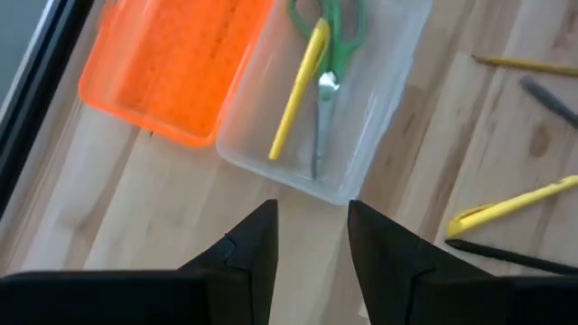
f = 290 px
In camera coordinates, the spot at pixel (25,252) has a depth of 28.6 cm.
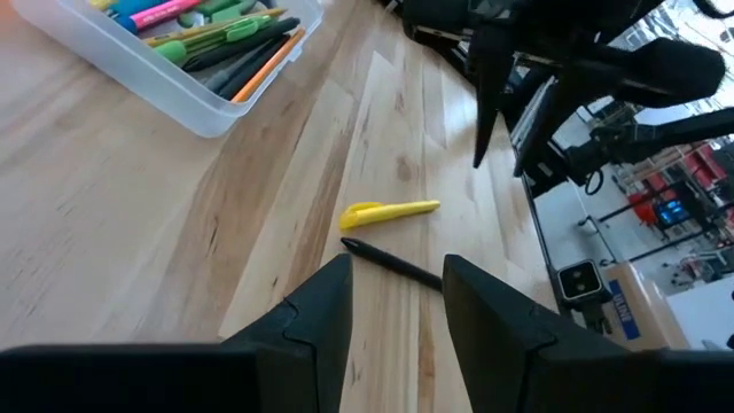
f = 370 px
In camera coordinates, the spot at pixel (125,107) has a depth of 20.8 cm.
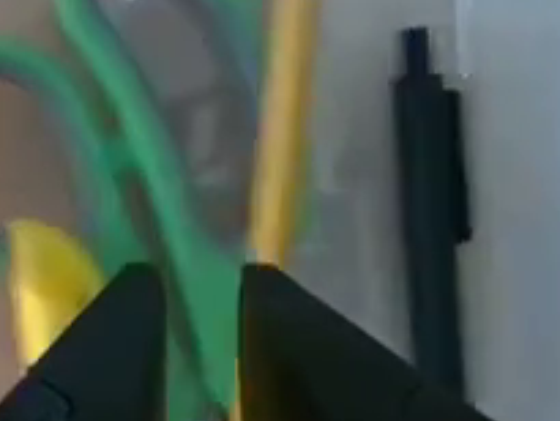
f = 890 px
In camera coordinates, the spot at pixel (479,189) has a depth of 18.6 cm.
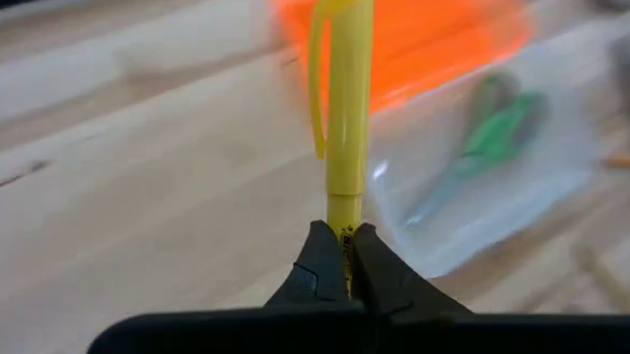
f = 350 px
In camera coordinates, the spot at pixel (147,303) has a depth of 24.3 cm.
